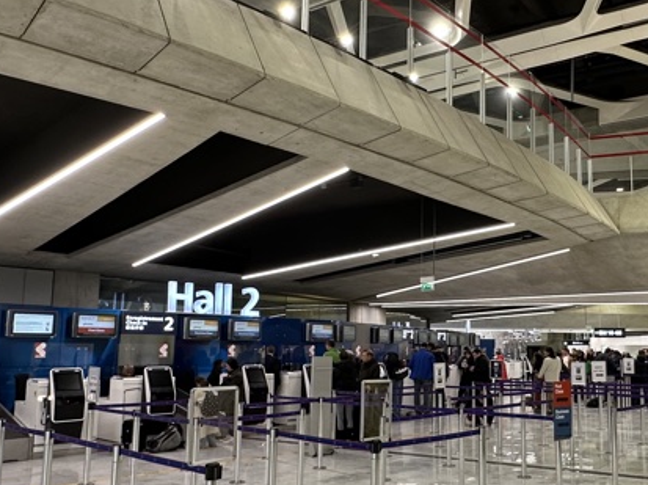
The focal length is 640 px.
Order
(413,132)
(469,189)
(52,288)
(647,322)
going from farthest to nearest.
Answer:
(647,322), (52,288), (469,189), (413,132)

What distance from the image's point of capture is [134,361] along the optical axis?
14.0m

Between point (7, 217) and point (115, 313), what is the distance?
3074mm

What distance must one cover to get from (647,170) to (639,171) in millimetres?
163

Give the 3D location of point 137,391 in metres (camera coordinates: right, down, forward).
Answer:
(-3.34, 2.85, 12.62)

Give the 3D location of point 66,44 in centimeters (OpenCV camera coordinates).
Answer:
(-206, -163, 590)

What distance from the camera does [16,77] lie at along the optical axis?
286 inches

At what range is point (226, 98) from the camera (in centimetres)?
692

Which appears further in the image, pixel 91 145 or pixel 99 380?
pixel 99 380

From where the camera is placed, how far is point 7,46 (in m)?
5.94

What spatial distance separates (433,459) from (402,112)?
19.6 feet

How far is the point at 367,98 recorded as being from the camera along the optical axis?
747cm

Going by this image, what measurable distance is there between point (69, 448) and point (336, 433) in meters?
4.82

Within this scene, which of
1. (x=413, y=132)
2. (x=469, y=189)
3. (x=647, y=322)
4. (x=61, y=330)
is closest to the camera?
(x=413, y=132)

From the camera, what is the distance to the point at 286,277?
19.1 m

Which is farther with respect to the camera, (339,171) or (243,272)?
(243,272)

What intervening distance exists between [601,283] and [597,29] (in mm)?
6608

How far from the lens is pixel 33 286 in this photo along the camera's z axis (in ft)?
51.5

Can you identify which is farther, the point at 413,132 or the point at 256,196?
the point at 256,196

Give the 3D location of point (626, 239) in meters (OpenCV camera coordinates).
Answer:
(6.63, -0.05, 12.89)

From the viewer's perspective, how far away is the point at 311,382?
14.0 m

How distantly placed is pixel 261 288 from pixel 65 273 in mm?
6198

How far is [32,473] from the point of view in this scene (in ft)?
34.2
